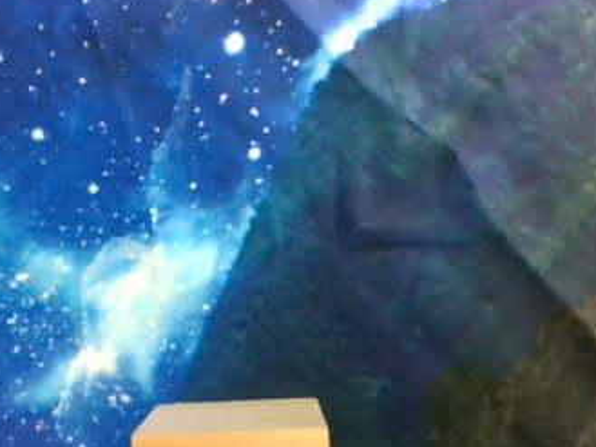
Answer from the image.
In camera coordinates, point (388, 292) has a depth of 0.308 m.
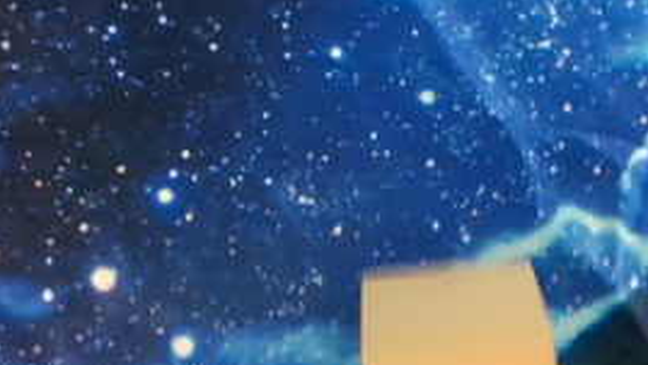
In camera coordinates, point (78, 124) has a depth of 0.421 m.
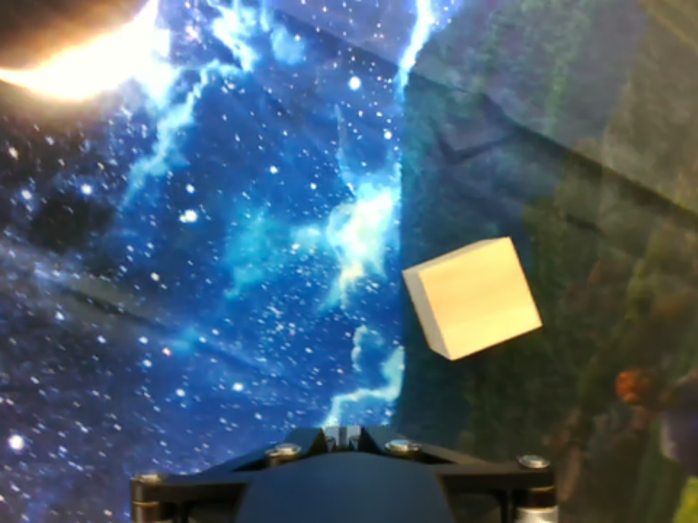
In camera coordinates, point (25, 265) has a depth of 0.434 m.
